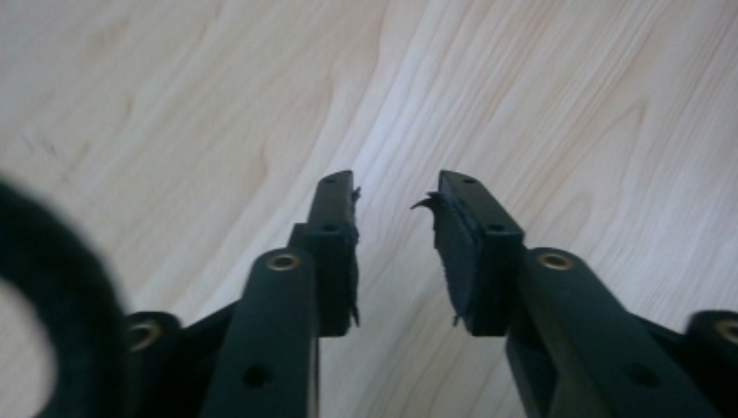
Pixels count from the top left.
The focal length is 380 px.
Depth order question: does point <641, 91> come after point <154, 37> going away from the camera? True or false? false
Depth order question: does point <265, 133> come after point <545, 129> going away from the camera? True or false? true
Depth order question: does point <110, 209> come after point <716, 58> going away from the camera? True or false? true
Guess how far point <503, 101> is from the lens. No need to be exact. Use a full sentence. Point <503, 101> sits 170 mm from the camera.
